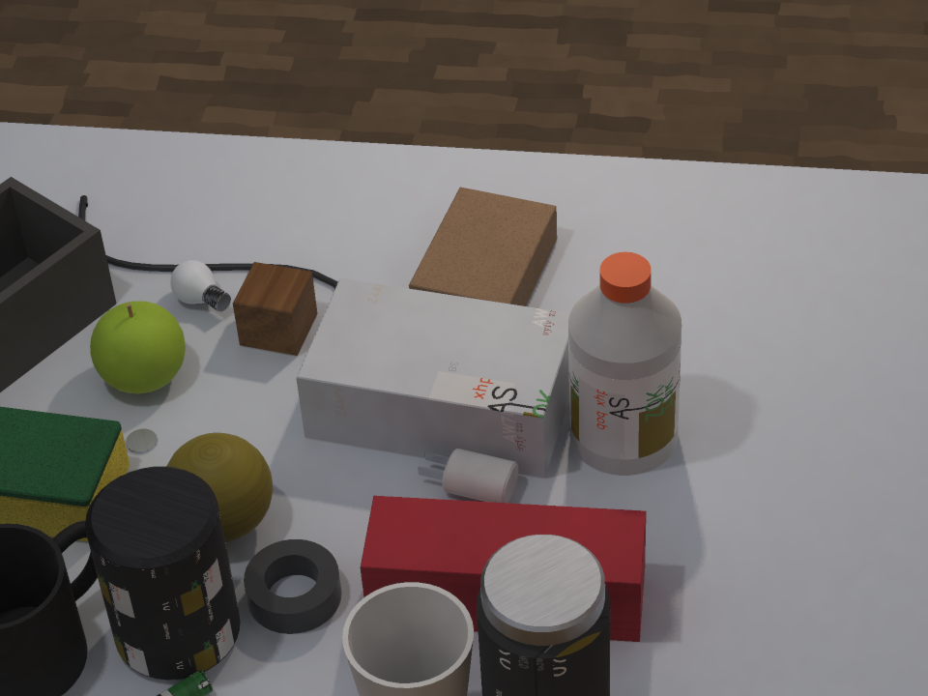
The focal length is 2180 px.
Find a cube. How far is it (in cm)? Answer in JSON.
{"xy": [275, 308], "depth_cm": 141.6}
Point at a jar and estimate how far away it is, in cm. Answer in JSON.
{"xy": [543, 620], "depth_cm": 109.0}
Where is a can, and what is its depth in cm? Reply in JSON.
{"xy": [163, 571], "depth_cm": 118.8}
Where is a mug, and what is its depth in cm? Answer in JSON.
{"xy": [54, 627], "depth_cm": 122.2}
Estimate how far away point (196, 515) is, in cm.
120.4
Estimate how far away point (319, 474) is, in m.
1.368
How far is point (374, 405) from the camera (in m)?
1.350
